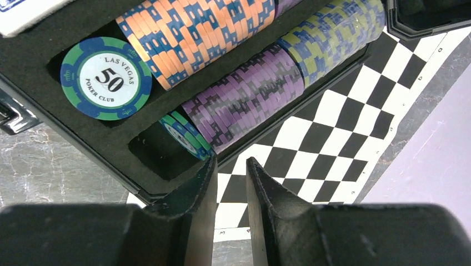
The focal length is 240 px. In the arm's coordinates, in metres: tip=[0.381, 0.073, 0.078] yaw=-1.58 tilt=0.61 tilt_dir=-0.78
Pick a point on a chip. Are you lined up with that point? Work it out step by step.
Chip: pixel (105, 72)
Where the gripper would land, going straight down: (222, 150)
Gap right in the picture ≈ -0.060 m
Gap up in the picture ≈ 0.057 m
Picture right, in the arm's axes = (cos(yaw), sin(yaw)) = (cos(-1.58), sin(-1.58)) = (-0.009, -1.000)
Picture up, in the arm's axes = (-sin(yaw), cos(yaw)) = (1.000, -0.009)
Move = gap right × picture right + gap up × picture up = -0.060 × (-0.009, -1.000) + 0.057 × (1.000, -0.009) = (0.058, 0.059) m
New position = tip + move = (0.381, 0.073) + (0.058, 0.059) = (0.439, 0.132) m
Length of the move = √(0.058² + 0.059²) = 0.083 m
Lined up (within 0.02 m)? 0.083 ≥ 0.02, so no
